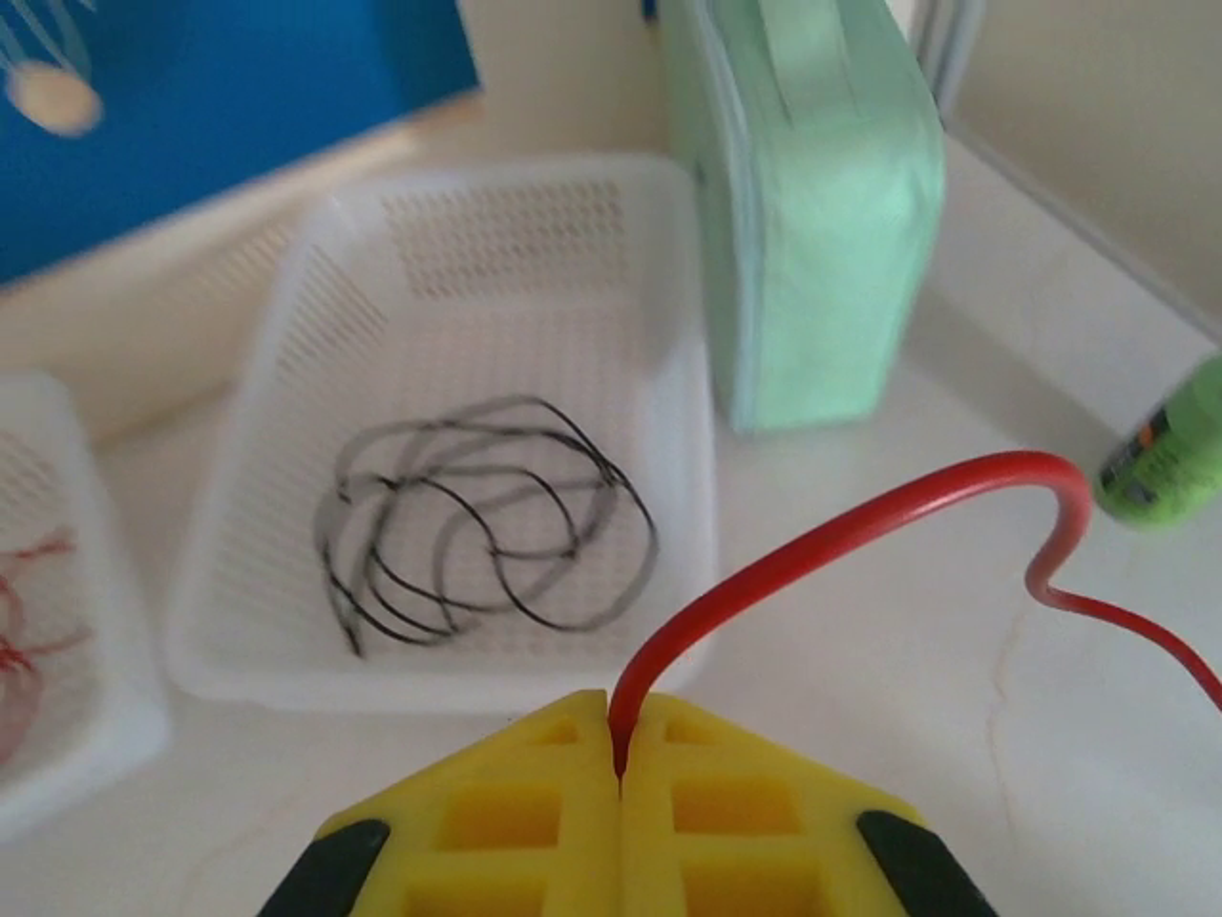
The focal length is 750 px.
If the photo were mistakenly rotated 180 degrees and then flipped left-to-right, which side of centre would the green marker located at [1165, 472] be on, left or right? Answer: right
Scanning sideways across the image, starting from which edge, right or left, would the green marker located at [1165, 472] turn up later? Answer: left
